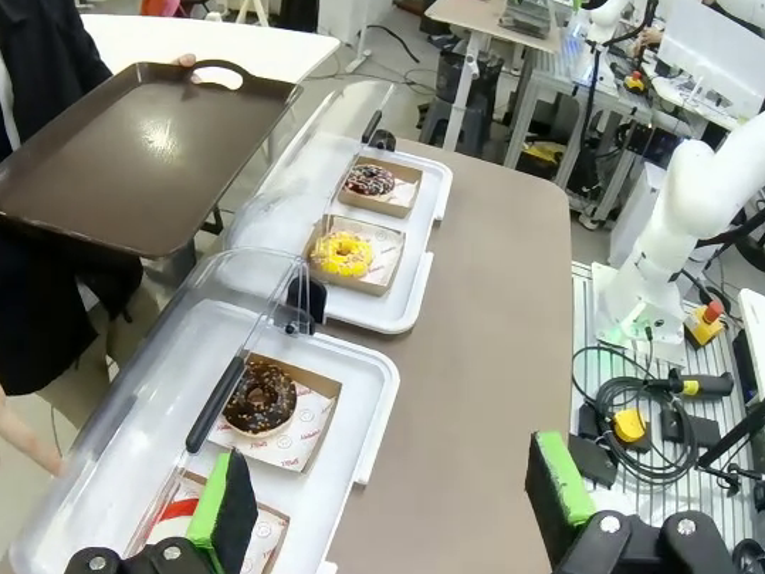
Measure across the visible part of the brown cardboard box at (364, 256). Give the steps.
Real span ~ 14.7 cm
Edges: (308, 242), (398, 266)
Apparent span = sqrt((398 - 308)**2 + (266 - 242)**2) = 93 px
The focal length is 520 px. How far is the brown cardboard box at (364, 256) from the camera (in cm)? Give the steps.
Depth = focal length * real span / apparent span = 520 * 14.7 / 93 = 82.2 cm
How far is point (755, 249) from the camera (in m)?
2.545
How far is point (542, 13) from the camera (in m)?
2.067
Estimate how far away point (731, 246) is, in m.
2.552
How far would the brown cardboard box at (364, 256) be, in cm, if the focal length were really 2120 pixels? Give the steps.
Depth = focal length * real span / apparent span = 2120 * 14.7 / 93 = 335.1 cm
